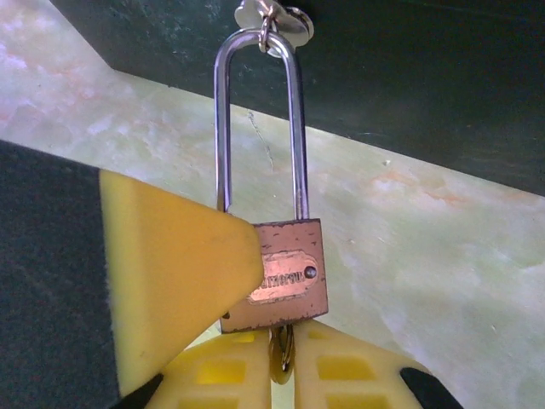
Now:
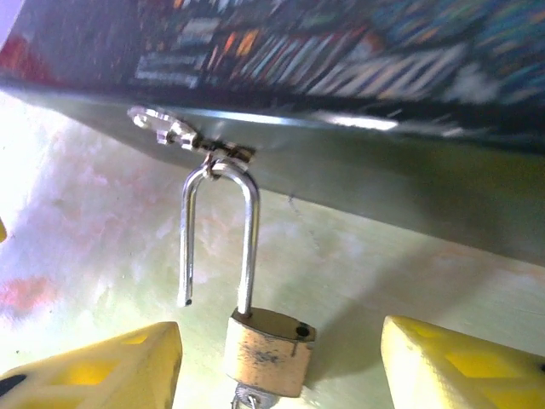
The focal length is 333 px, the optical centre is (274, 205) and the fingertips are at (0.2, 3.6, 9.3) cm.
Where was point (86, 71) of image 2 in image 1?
out of view
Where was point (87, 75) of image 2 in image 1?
out of view
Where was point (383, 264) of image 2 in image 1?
[332, 183]
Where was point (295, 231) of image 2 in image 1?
[252, 145]
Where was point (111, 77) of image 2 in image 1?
out of view
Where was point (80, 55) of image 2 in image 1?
out of view
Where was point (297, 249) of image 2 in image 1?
[252, 162]
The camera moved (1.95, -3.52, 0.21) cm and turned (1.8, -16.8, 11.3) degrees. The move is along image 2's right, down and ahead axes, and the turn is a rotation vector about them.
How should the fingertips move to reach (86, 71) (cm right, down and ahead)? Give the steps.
Same point in image 1: out of view, so can't triangulate
Depth by eye ≈ 9.6 cm
Right of the camera = (x − centre x) × depth / focal length = (86 − 274) × 9.6 / 333 = -5.4 cm
Down from the camera = (y − centre y) × depth / focal length = (71 − 205) × 9.6 / 333 = -3.9 cm
Offset = (right, down, depth) − fingertips = (-5.4, -3.9, 9.6) − (0.2, 3.6, 9.3) = (-5.6, -7.5, 0.3) cm
Is that point where the fingertips would close? no
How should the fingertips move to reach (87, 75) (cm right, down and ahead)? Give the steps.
Same point in image 1: out of view, so can't triangulate
Depth by eye ≈ 9.5 cm
Right of the camera = (x − centre x) × depth / focal length = (87 − 274) × 9.5 / 333 = -5.3 cm
Down from the camera = (y − centre y) × depth / focal length = (75 − 205) × 9.5 / 333 = -3.7 cm
Offset = (right, down, depth) − fingertips = (-5.3, -3.7, 9.5) − (0.2, 3.6, 9.3) = (-5.5, -7.3, 0.2) cm
Is that point where the fingertips would close? no
